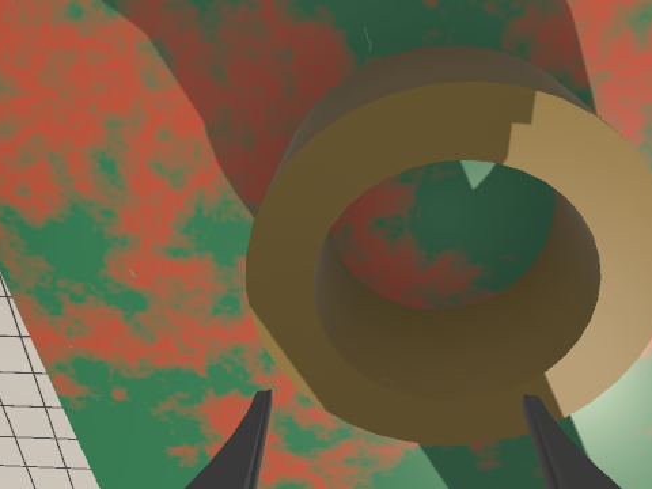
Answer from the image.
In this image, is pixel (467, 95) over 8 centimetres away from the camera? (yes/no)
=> Yes
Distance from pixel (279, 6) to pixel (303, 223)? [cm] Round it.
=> 7 centimetres
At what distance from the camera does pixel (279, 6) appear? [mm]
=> 168 millimetres
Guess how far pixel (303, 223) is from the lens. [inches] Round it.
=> 6 inches
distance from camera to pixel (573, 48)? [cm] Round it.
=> 17 centimetres
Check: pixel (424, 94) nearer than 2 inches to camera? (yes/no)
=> No
